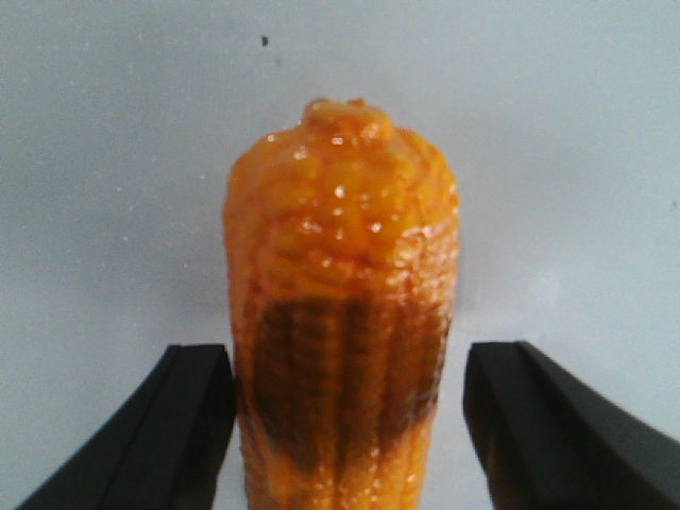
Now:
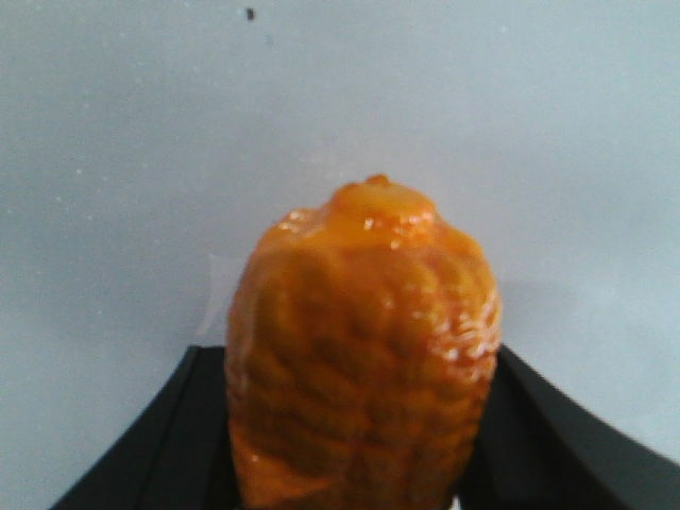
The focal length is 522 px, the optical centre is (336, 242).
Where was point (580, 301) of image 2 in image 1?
[536, 277]
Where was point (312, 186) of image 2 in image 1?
hidden
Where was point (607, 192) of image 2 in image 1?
[553, 184]
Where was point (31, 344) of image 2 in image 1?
[65, 317]
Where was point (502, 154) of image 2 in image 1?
[466, 152]
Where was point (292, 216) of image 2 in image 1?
moved
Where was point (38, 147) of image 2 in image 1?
[84, 143]
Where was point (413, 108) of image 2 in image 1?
[394, 114]
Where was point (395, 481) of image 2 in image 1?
[379, 402]
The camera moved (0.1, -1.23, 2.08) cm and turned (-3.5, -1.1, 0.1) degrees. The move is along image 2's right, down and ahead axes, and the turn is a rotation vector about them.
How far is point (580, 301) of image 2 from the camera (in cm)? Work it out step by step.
Match in image 1: (536, 277)
Lens distortion: small
With the camera's turn undone = (536, 277) rotated by (3.5, 1.1, -0.1) degrees = (547, 245)
Disparity in y = 245 - 301 = -56 px
Pixels from centre = 245 - 242 = 3 px
Depth = (focal length * move down - pixels from centre * move ahead) / disparity = (522 * (-1.23) - 3 * 2.08) / (-56) = (-642.06 - 6.24) / (-56) = -648.3 / (-56) = 11.6 cm
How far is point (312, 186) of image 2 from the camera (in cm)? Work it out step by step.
Match in image 1: hidden, so can't triangulate
Depth by eye: about 10.7 cm
